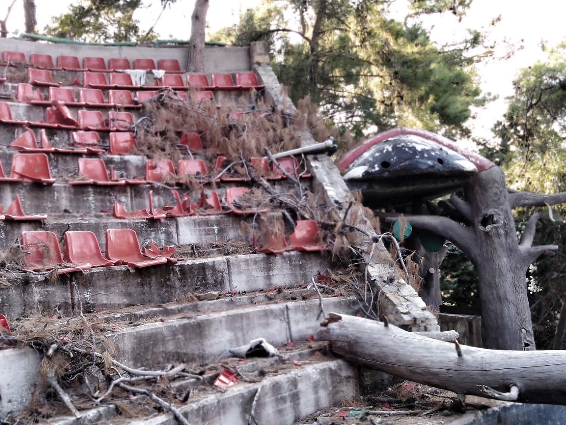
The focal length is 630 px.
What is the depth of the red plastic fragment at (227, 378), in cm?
457.4
